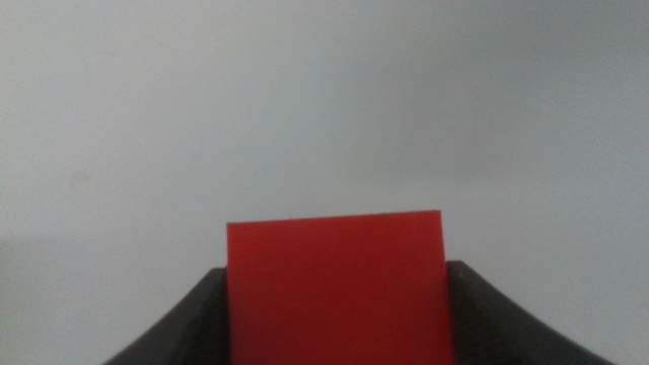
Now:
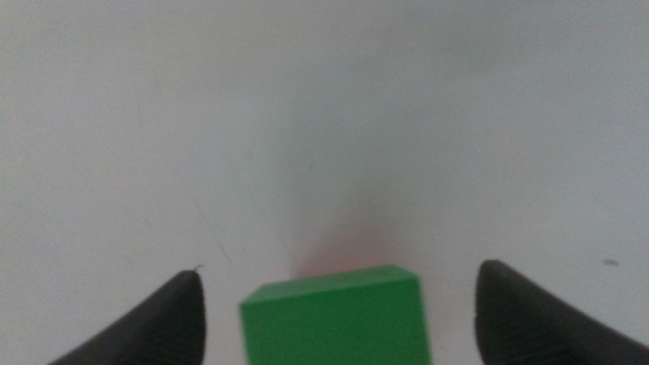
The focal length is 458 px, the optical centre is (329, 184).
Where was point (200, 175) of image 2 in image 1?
out of view
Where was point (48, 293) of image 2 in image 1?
out of view
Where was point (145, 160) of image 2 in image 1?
out of view
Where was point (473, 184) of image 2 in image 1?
out of view
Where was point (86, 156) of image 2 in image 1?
out of view
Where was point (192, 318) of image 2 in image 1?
on the gripper
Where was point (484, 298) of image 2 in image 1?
on the gripper
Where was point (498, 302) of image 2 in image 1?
on the gripper
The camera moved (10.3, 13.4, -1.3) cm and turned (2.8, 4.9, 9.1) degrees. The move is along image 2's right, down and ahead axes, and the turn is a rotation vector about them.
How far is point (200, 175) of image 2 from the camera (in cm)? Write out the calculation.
Match in image 1: out of view, so can't triangulate
Depth ≈ 21.4 cm
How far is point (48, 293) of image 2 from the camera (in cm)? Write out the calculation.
Match in image 1: out of view, so can't triangulate
Depth ≈ 21.1 cm
